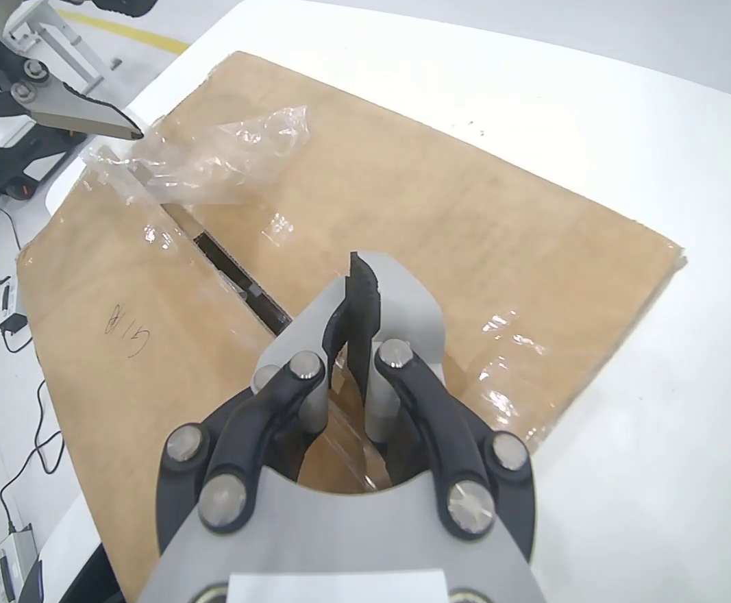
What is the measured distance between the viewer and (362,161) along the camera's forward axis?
167 millimetres

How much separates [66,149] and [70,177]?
1774 millimetres

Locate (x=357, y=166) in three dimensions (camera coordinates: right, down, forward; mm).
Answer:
(-6, -69, 166)

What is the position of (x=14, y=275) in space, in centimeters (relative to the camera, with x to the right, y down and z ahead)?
(-160.3, -10.9, 134.8)

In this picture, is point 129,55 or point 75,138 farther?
point 129,55

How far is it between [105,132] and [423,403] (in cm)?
20.7

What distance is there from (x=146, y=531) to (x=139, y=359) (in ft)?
0.24

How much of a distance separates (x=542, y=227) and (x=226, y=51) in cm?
68.6

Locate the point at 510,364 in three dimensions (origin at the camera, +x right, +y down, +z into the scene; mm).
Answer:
(50, 23, 118)

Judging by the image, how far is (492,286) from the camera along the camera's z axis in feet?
0.42

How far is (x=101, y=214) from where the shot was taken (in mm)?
204

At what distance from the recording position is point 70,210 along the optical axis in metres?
0.22

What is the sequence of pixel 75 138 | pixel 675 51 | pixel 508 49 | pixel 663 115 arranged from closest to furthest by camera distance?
pixel 663 115 < pixel 508 49 < pixel 675 51 < pixel 75 138

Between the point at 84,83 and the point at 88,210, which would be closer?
the point at 88,210

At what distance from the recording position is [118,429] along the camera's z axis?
0.15m

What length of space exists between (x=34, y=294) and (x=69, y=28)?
2137mm

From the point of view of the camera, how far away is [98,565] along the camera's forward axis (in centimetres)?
55.5

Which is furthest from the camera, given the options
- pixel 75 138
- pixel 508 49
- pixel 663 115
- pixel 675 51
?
pixel 75 138

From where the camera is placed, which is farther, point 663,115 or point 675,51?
point 675,51

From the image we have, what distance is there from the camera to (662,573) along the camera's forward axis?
20.2cm

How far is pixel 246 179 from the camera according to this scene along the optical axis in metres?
0.18

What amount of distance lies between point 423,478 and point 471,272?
3.41 inches

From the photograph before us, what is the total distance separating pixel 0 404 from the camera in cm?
119.4
